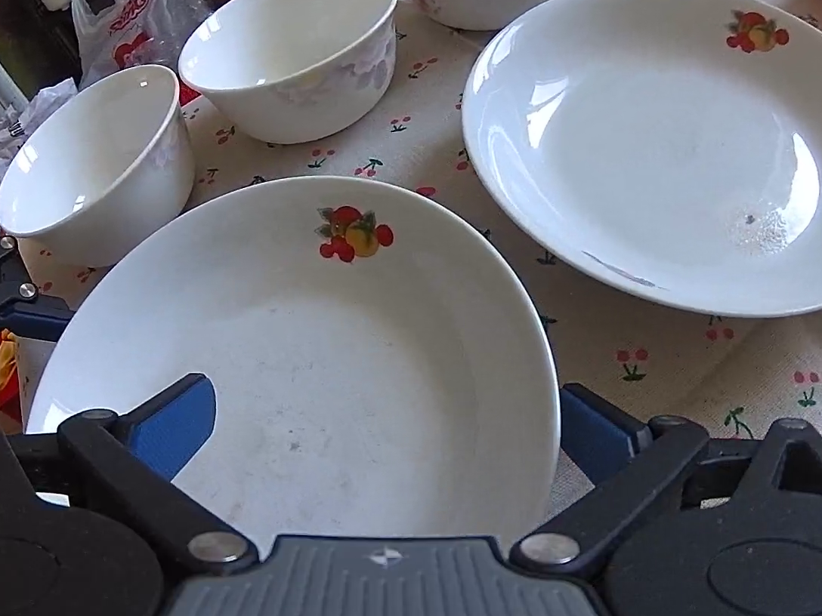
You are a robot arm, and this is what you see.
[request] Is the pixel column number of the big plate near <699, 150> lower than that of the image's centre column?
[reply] no
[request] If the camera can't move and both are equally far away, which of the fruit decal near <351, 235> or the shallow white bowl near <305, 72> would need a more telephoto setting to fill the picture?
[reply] the fruit decal
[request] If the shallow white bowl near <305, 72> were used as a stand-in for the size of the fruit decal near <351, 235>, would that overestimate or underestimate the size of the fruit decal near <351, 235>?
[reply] overestimate
